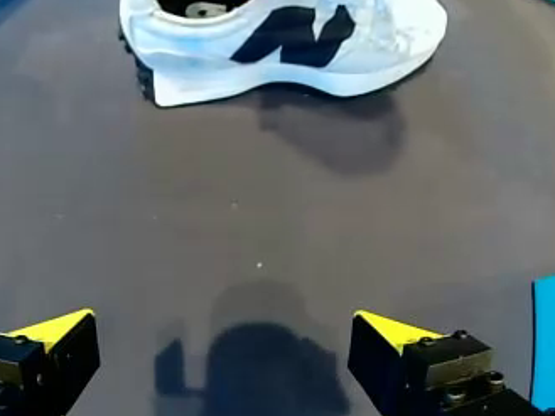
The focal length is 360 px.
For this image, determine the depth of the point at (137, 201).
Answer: Looks like 10.3 inches.
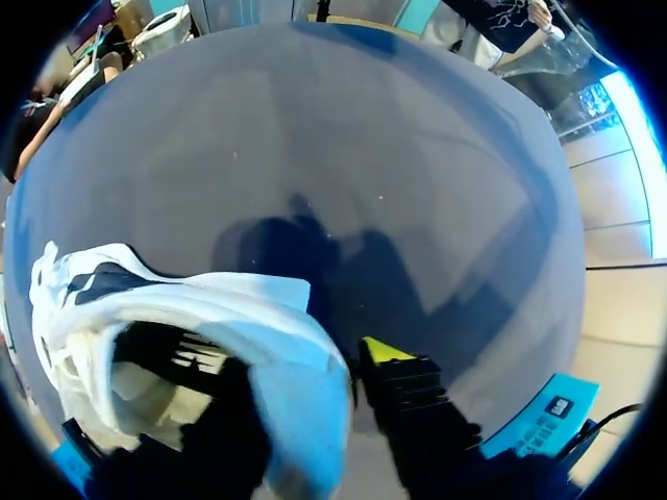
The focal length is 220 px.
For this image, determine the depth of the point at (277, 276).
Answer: Looks like 5.8 inches.
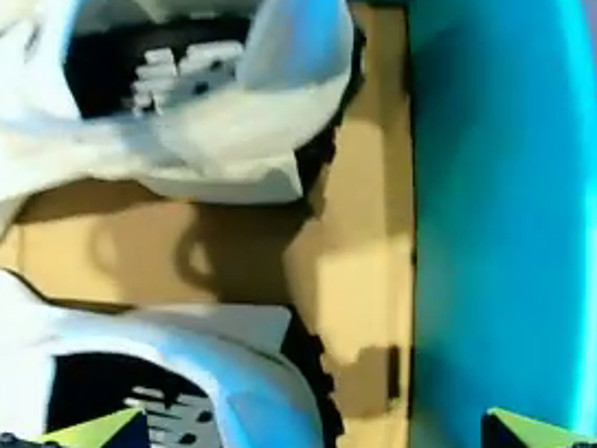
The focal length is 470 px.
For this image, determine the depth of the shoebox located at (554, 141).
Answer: Looks like 4.4 inches.
